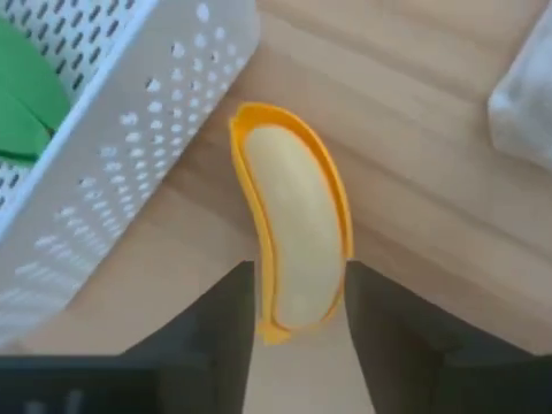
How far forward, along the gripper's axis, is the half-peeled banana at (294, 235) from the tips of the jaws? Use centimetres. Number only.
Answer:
2.4
